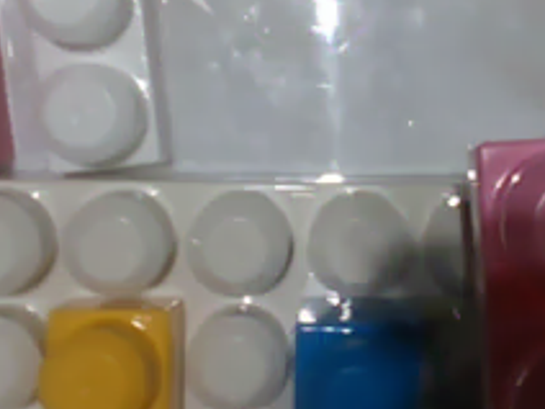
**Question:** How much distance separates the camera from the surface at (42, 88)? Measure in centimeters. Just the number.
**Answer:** 31.0

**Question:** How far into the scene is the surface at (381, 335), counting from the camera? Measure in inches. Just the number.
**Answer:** 10.9

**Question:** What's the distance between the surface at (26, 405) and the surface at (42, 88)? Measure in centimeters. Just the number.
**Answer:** 8.5

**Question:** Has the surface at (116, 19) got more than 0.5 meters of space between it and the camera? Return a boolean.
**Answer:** false

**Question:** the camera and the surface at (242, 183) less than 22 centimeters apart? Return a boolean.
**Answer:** false

